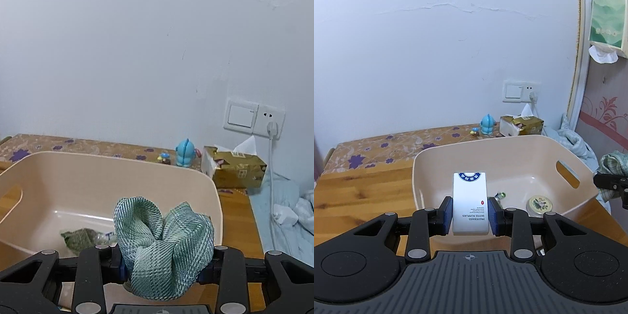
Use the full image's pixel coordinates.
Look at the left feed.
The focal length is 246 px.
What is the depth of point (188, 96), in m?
0.64
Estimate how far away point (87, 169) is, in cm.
38.2
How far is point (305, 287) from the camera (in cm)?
6.1
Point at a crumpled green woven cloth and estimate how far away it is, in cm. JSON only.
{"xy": [163, 245], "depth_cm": 9.8}
